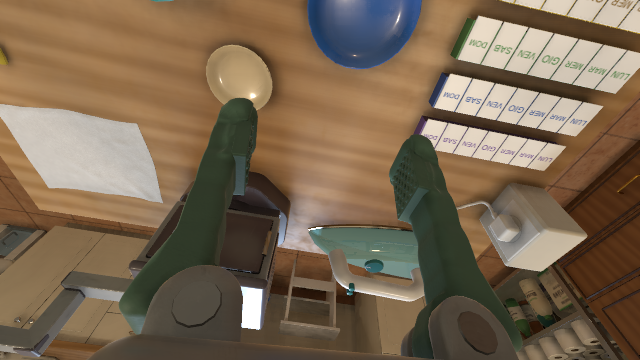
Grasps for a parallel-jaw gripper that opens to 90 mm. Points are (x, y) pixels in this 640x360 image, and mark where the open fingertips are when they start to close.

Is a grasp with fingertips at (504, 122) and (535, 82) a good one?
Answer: Yes

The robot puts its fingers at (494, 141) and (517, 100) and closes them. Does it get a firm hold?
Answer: No

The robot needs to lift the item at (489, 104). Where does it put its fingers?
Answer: [[496, 122], [527, 78]]

